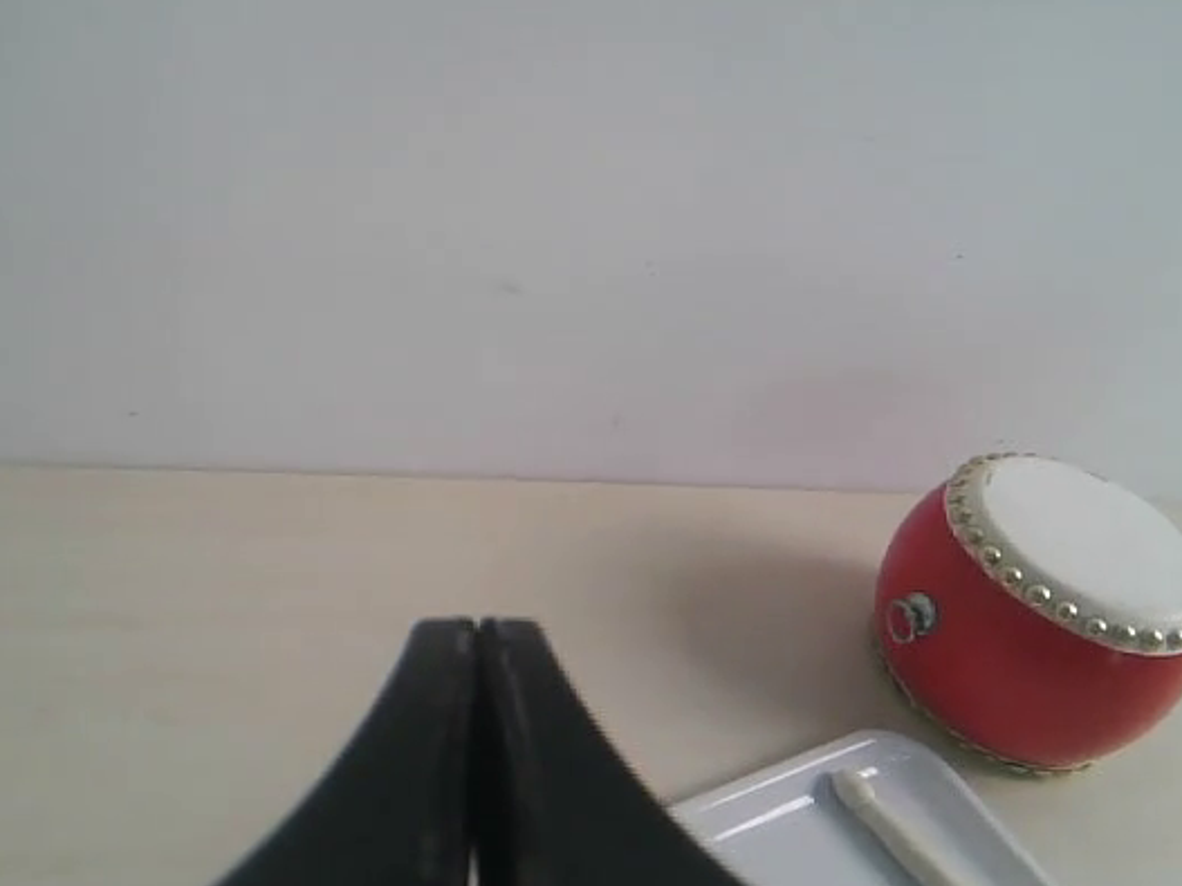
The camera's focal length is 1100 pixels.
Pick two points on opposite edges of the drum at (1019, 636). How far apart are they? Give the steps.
Actual span ≈ 15.4 cm
Endpoints: (946, 728), (1134, 493)
Span in the image = √((1134 − 946)² + (728 − 493)²) = 301 px
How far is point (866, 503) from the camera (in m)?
0.71
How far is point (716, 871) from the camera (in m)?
0.07
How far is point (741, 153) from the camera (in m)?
0.56
